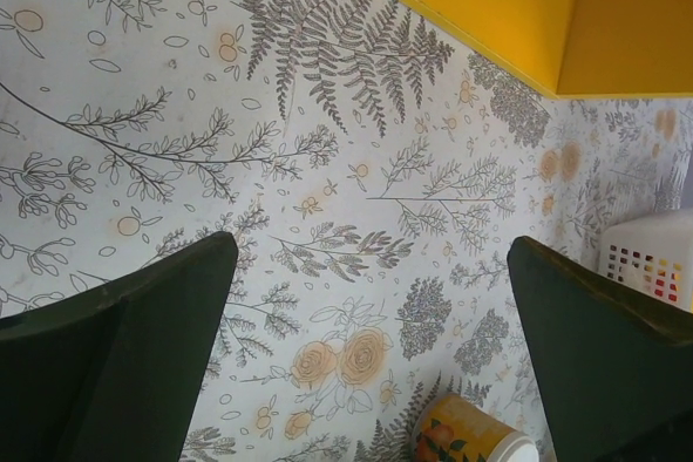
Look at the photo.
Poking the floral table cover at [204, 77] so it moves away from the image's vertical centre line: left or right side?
right
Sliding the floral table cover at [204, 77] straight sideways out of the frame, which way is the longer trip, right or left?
right
